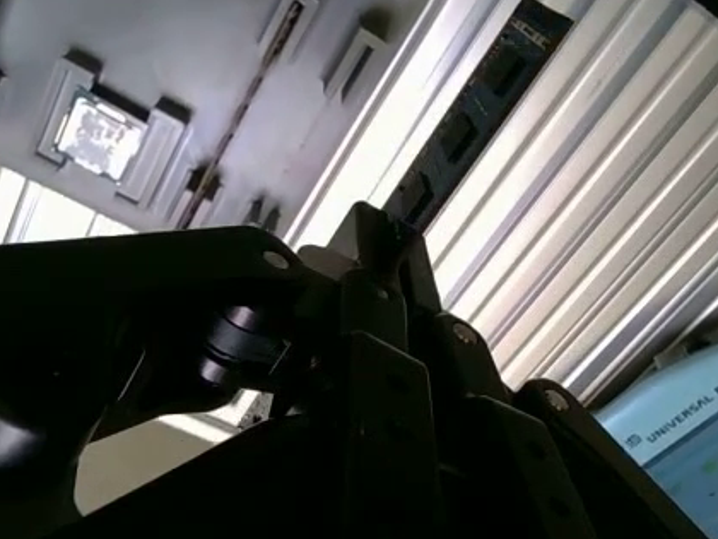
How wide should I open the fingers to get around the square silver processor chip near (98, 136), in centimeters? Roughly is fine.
~4cm

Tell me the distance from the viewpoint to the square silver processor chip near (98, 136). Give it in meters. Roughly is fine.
~0.33m

